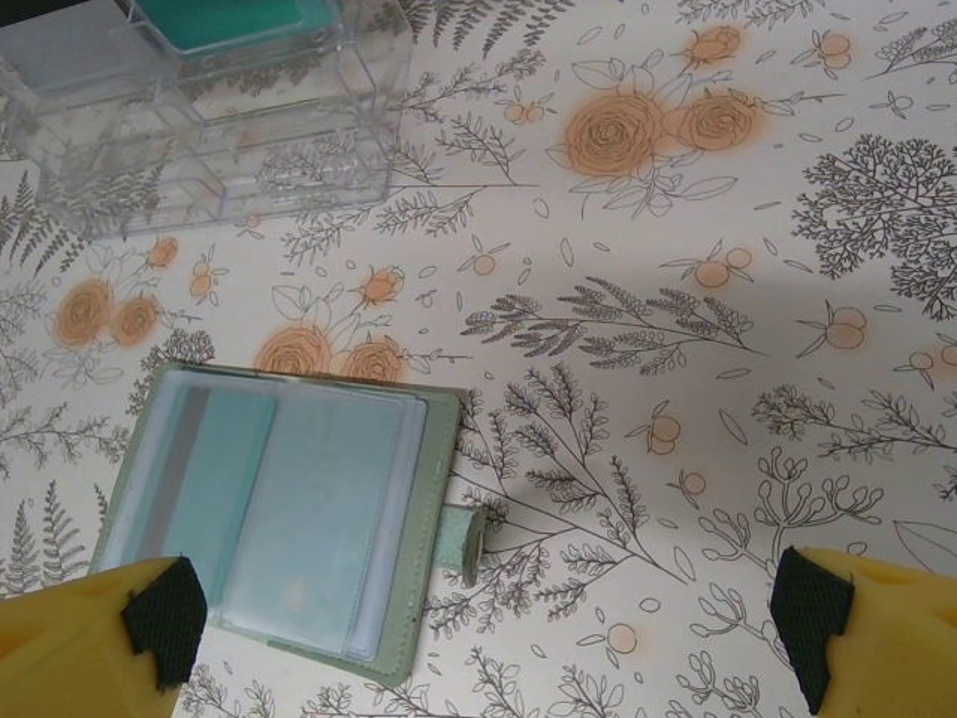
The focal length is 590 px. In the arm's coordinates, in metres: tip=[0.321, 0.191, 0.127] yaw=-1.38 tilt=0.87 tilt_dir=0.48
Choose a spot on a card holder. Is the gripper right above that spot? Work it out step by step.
Card holder: pixel (284, 516)
Going straight down, the gripper lands at: (597, 584)
Error right in the image ≈ -0.119 m
Error up in the image ≈ 0.027 m
Image right, in the arm's axes = (cos(yaw), sin(yaw)) = (cos(-1.38), sin(-1.38)) = (0.190, -0.982)
Image up, in the arm's axes = (-sin(yaw), cos(yaw)) = (0.982, 0.190)
Move = error right × image right + error up × image up = -0.119 × (0.190, -0.982) + 0.027 × (0.982, 0.190) = (0.004, 0.122) m
Target = tip + move = (0.321, 0.191) + (0.004, 0.122) = (0.325, 0.313) m
Distance to move = √(0.004² + 0.122²) = 0.122 m
Lined up (within 0.02 m)? 0.122 ≥ 0.02, so no
